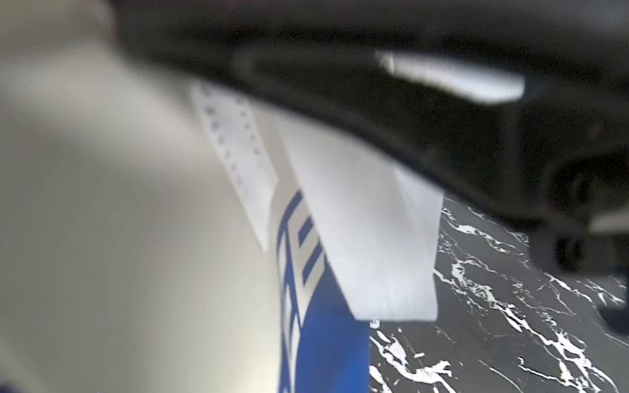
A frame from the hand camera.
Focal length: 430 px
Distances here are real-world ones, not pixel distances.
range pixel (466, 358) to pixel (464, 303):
6.2 cm.
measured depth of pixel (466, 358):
34.7 cm.
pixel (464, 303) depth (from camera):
39.9 cm.
